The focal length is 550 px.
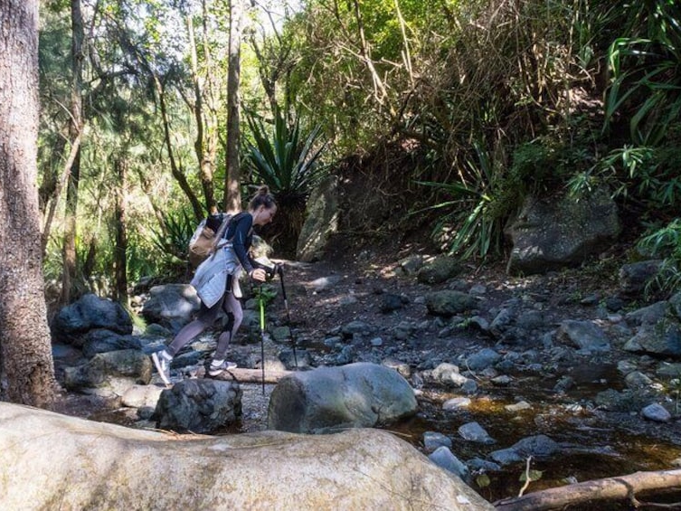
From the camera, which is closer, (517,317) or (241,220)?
(241,220)

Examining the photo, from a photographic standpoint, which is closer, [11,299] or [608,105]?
[11,299]

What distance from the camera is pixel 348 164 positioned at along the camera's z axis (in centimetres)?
1043

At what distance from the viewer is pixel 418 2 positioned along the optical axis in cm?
849

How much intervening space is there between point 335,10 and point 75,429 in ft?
26.3

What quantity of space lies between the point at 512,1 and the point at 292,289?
4.65m

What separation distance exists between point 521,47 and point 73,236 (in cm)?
693

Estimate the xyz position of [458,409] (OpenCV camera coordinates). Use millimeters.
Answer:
(795, 1033, 3739)

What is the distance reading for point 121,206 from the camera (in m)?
10.5

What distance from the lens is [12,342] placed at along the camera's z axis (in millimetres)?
2639

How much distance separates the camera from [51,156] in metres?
8.84

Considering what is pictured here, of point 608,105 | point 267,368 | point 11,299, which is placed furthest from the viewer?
point 608,105

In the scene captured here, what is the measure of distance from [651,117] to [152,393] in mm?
5971

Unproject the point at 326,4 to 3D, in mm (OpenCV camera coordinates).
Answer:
(-235, -4054, 8919)

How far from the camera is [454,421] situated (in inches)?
138

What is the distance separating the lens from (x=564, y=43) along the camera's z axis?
6936mm

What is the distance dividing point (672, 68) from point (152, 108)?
848 cm

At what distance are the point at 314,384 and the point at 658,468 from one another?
182cm

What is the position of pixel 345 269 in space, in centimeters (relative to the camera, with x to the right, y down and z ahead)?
(7, 23, 897)

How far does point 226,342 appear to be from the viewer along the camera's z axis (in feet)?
14.7

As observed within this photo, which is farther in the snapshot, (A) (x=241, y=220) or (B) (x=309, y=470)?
(A) (x=241, y=220)

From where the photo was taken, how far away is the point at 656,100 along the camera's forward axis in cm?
604

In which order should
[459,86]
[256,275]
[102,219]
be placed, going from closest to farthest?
[256,275], [459,86], [102,219]
